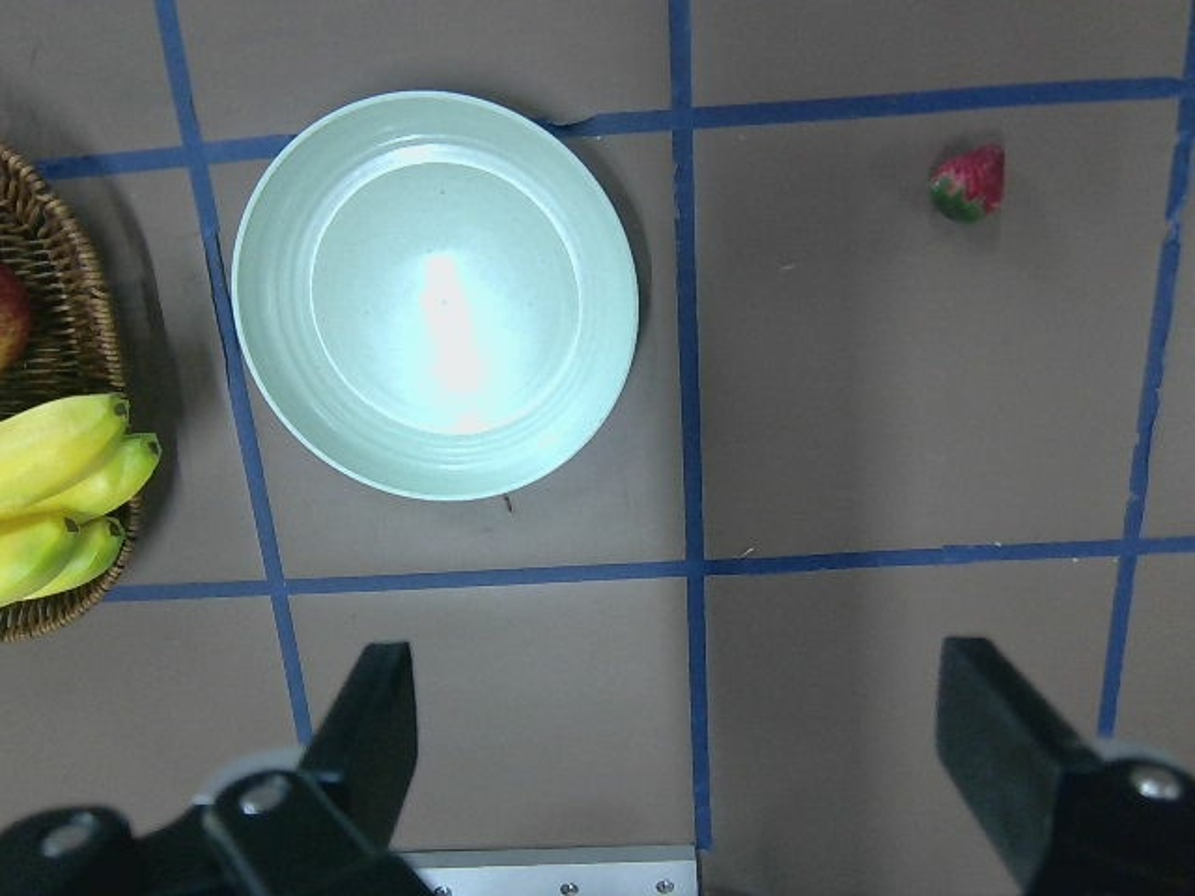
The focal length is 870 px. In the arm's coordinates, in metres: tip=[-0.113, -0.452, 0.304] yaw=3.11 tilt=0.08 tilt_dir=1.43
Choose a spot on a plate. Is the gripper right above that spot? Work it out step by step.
Plate: pixel (437, 294)
Spot straight below the gripper: (652, 351)
Gap right in the picture ≈ -0.107 m
Gap up in the picture ≈ 0.032 m
Picture right, in the arm's axes = (cos(yaw), sin(yaw)) = (cos(3.11), sin(3.11)) = (-1.000, 0.032)
Picture up, in the arm's axes = (-sin(yaw), cos(yaw)) = (-0.032, -1.000)
Move = gap right · picture right + gap up · picture up = -0.107 · (-1.000, 0.032) + 0.032 · (-0.032, -1.000) = (0.106, -0.035) m
Goal = tip + move = (-0.113, -0.452) + (0.106, -0.035) = (-0.007, -0.487) m
Length of the move = √(0.106² + (-0.035)²) = 0.112 m
Lined up (within 0.02 m)? 0.112 ≥ 0.02, so no
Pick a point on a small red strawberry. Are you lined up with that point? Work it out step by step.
Small red strawberry: pixel (968, 182)
Spot straight below the gripper: (652, 351)
Gap right in the picture ≈ 0.146 m
Gap up in the picture ≈ 0.082 m
Picture right, in the arm's axes = (cos(yaw), sin(yaw)) = (cos(3.11), sin(3.11)) = (-1.000, 0.032)
Picture up, in the arm's axes = (-sin(yaw), cos(yaw)) = (-0.032, -1.000)
Move = gap right · picture right + gap up · picture up = 0.146 · (-1.000, 0.032) + 0.082 · (-0.032, -1.000) = (-0.149, -0.077) m
Goal = tip + move = (-0.113, -0.452) + (-0.149, -0.077) = (-0.262, -0.529) m
Length of the move = √((-0.149)² + (-0.077)²) = 0.168 m
Lined up (within 0.02 m)? 0.168 ≥ 0.02, so no
